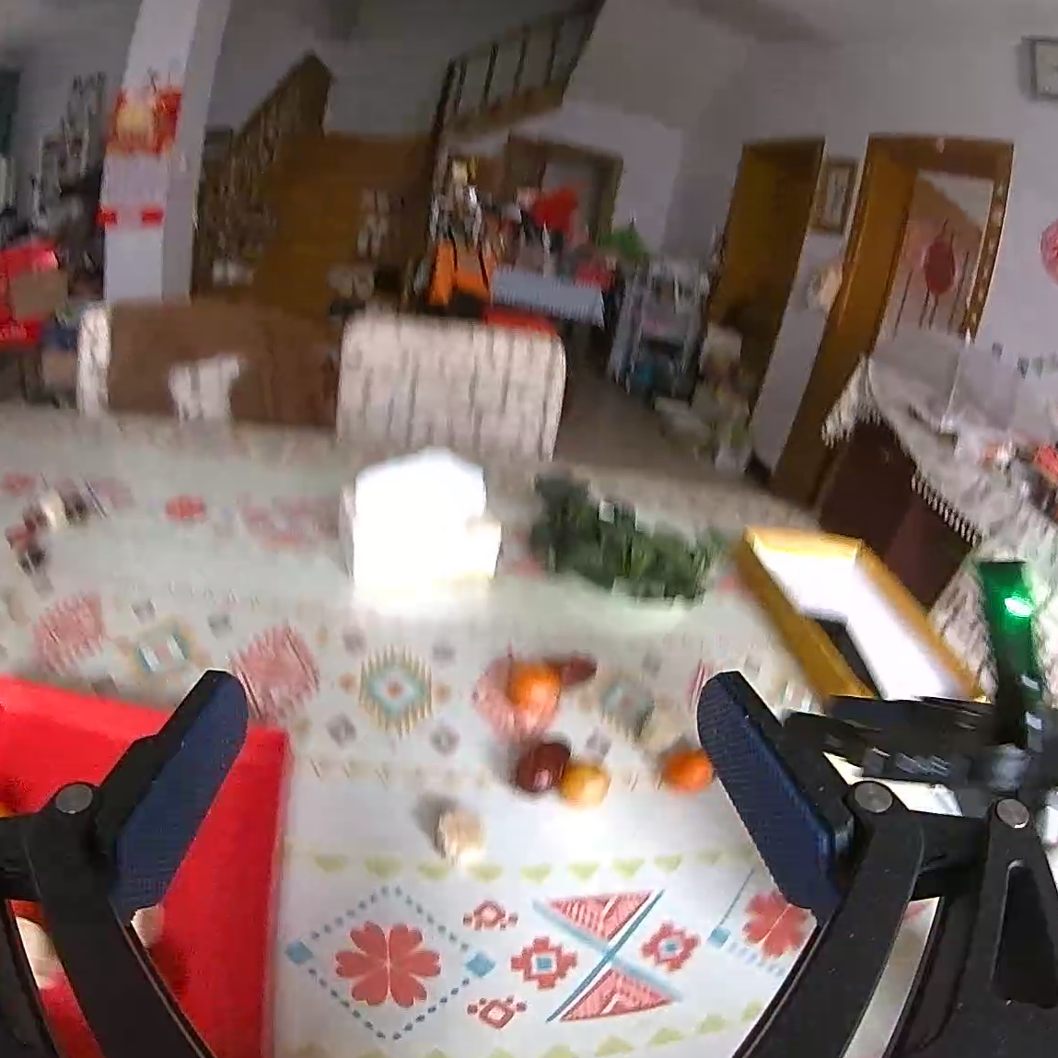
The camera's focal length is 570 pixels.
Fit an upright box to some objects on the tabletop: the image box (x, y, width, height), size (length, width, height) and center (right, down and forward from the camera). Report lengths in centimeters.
yellow fruit: [559, 761, 51, 47], [3.2, 2.1, 2.8], [3.6, 17.3, 34.6] cm

